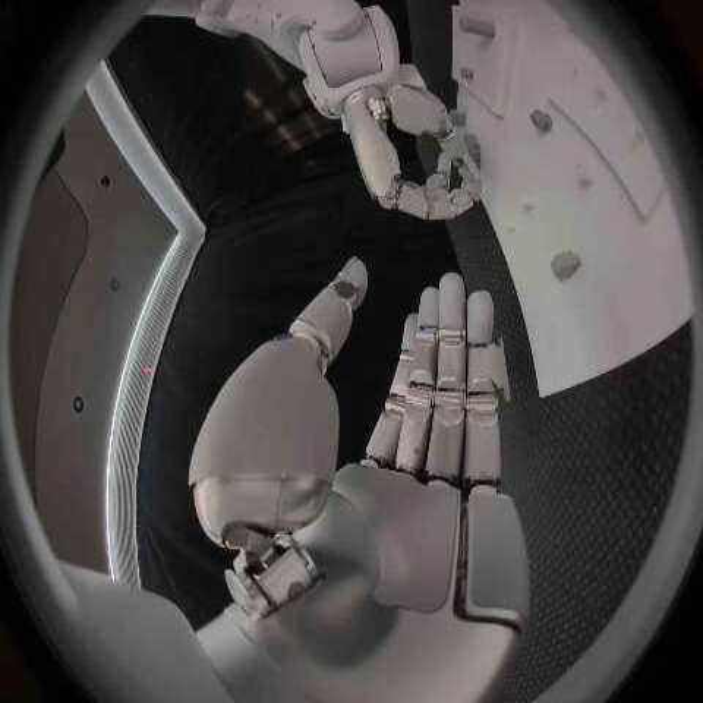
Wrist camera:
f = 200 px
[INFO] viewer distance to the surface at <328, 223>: 43.9 inches
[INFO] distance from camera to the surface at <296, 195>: 52.8 inches
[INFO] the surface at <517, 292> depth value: 7.2 inches
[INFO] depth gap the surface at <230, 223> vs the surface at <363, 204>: 16.3 inches
